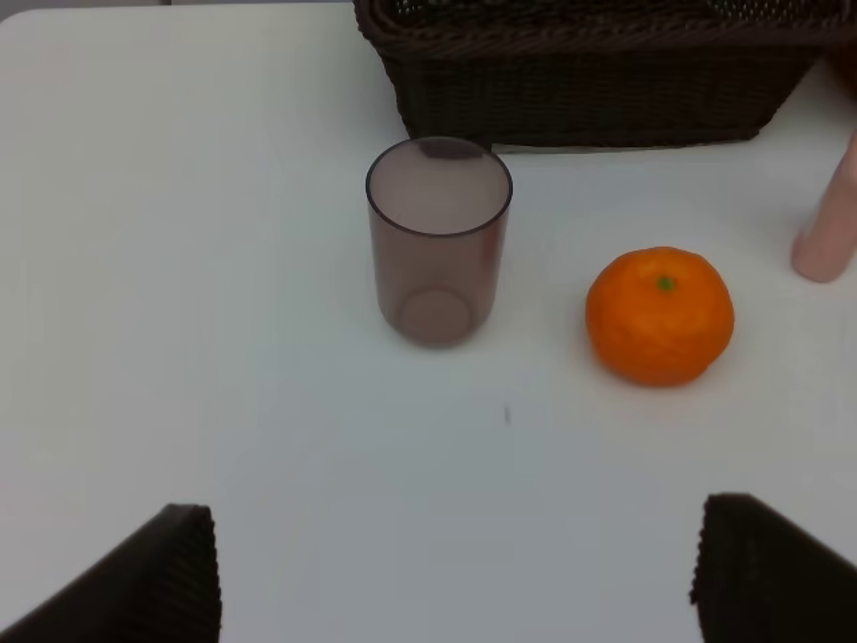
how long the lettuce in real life I can't tell, because I don't see any lettuce.
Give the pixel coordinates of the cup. 437,241
